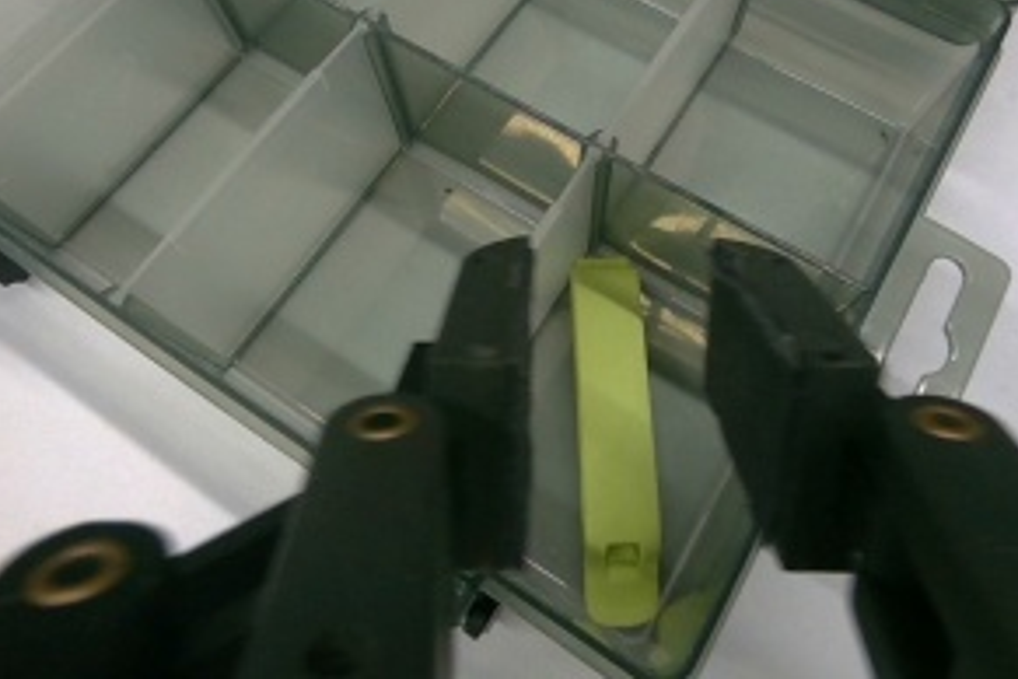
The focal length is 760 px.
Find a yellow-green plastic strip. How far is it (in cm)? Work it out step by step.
Position in the image: (613, 453)
Opposite edges: (608, 260), (627, 627)
Apparent size = √((627 − 608)² + (627 − 260)²) = 367 px
True size ≈ 6.6 cm
Distance = focal length × true size ÷ apparent size = 760 × 6.6 ÷ 367 = 13.7 cm
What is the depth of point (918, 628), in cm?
6.1
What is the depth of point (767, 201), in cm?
16.6
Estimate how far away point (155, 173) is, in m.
0.17
